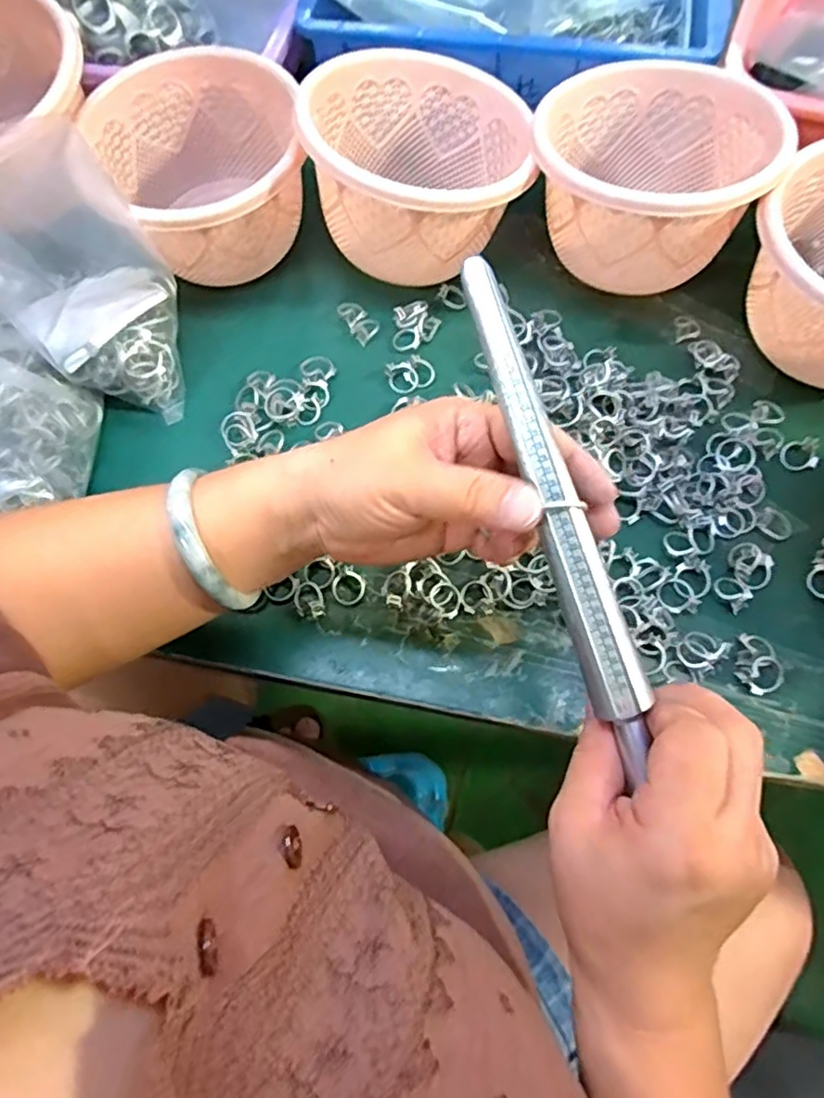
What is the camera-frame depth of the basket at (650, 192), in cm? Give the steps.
Edges: (534, 150), (797, 150)
Physical size across the view: about 17.0 cm
Size in pixels = 797 - 534 = 263 px
Focal length: about 640 px
Distance from the camera = focal length * physical size / size in pixels = 640 * 17.0 / 263 = 41.4 cm
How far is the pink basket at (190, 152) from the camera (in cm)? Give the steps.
Edges: (205, 46), (205, 287)
Physical size across the view: about 16.4 cm
Size in pixels = 287 - 46 = 241 px
Distance from the camera = focal length * physical size / size in pixels = 640 * 16.4 / 241 = 43.6 cm
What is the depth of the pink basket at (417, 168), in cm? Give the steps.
Edges: (299, 141), (533, 141)
Physical size across the view: about 15.3 cm
Size in pixels = 533 - 299 = 234 px
Distance from the camera = focal length * physical size / size in pixels = 640 * 15.3 / 234 = 41.8 cm
